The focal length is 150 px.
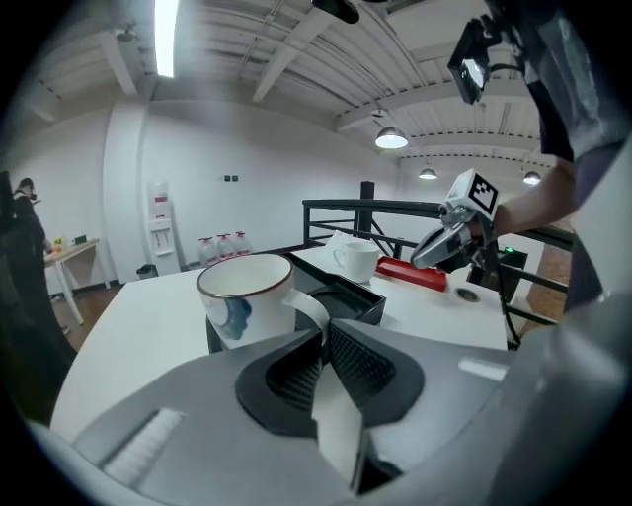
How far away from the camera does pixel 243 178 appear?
6.983 ft

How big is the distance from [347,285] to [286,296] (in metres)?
0.163

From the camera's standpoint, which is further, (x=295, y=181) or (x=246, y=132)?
(x=295, y=181)

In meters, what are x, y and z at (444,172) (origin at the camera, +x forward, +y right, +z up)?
(3.528, 3.841, 2.404)

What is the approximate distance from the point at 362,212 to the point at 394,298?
6.314 feet

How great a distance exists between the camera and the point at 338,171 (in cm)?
316.2

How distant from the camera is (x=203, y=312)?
206 millimetres

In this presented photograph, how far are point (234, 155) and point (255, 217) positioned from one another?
1084mm

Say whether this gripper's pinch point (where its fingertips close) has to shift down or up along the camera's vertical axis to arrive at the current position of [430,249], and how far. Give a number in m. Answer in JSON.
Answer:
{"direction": "up", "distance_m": 0.054}

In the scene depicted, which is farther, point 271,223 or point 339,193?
point 339,193

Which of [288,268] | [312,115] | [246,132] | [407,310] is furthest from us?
[312,115]

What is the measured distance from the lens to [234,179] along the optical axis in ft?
6.728

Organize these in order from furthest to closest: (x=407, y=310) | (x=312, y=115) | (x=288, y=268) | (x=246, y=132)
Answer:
(x=312, y=115) → (x=246, y=132) → (x=407, y=310) → (x=288, y=268)

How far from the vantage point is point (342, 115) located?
2.525m

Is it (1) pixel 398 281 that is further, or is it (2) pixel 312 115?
(2) pixel 312 115

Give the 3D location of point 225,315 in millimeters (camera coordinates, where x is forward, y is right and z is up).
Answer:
(95, -71, -49)

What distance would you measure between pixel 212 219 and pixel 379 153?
15.037ft

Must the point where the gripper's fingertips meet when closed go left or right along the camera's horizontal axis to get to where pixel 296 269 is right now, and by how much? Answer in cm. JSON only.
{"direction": "left", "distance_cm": 7.1}

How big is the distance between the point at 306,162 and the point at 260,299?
3.126m

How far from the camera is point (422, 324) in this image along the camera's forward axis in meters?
0.202

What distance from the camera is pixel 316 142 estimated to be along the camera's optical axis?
2.668m

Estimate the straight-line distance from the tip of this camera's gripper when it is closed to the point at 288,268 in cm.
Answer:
6.2

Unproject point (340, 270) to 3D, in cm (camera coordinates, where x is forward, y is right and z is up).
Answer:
(40.8, 5.3, -5.7)

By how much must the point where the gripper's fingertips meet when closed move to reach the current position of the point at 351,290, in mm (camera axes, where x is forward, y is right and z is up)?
(144, 45, -17)

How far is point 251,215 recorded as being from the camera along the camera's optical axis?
2365 millimetres

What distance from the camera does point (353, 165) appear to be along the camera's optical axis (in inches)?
132.52

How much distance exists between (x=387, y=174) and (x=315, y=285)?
16.899 feet
